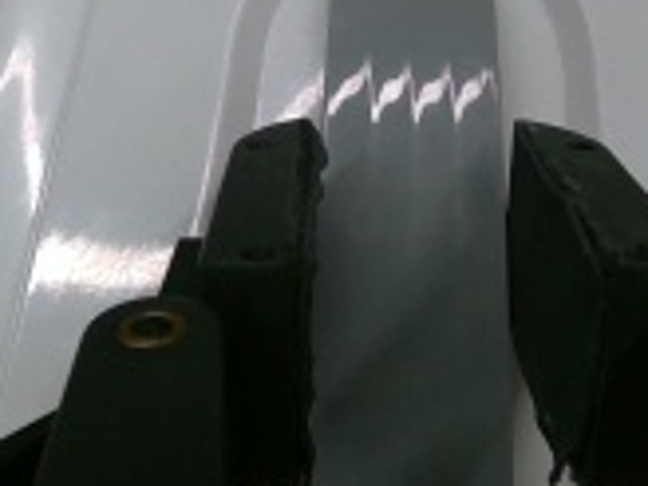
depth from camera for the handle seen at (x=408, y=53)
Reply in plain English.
0.143 m or so.
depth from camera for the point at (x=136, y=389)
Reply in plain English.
0.066 m or so.
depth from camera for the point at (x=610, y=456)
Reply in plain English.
0.082 m or so.
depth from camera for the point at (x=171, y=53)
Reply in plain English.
0.172 m or so.
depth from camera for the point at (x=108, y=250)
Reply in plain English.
0.159 m or so.
